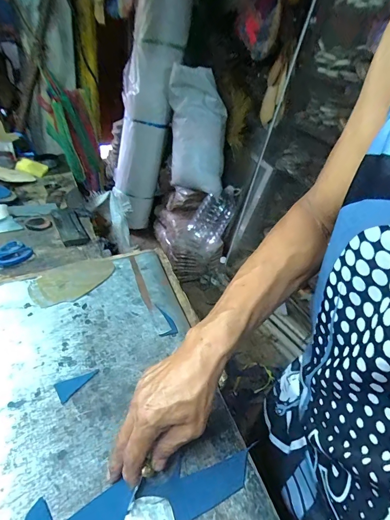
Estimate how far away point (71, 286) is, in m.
0.58
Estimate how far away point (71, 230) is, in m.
0.78
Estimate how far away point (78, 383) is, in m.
0.43
